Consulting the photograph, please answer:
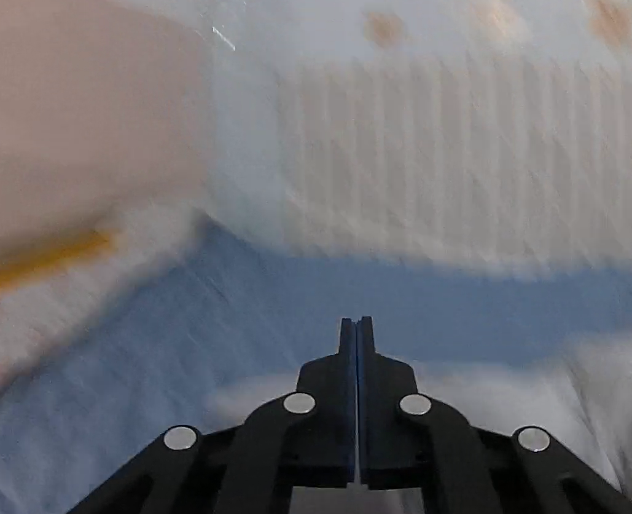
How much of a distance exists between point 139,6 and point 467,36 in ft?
3.000

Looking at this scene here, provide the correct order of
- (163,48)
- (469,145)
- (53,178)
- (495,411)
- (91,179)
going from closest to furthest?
(495,411)
(53,178)
(91,179)
(163,48)
(469,145)

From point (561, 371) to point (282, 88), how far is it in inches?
42.09

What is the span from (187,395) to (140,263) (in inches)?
18.78

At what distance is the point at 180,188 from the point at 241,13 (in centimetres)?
64.6

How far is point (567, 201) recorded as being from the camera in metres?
0.908

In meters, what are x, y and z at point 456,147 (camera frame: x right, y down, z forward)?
(0.393, -0.308, 0.984)

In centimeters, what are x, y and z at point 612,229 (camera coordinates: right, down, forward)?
(88.3, -7.1, 87.5)

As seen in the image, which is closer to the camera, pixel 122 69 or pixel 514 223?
pixel 122 69

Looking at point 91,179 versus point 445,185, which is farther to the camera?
point 445,185

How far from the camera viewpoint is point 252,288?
90.5cm

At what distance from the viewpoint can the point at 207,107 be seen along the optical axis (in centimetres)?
108.4

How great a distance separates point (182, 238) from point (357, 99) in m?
0.647

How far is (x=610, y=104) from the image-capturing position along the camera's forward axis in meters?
0.779

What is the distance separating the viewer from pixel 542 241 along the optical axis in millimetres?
966

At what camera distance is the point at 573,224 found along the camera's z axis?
0.918 meters

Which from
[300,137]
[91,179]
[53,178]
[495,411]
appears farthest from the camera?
[300,137]

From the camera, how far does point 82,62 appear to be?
61.4 cm

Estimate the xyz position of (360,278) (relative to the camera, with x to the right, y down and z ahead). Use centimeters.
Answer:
(10.9, 5.4, 93.2)

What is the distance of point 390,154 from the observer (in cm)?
105.4

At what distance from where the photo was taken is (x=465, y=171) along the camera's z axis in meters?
0.993

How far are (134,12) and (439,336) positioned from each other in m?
1.012

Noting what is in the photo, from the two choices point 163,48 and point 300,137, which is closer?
point 163,48
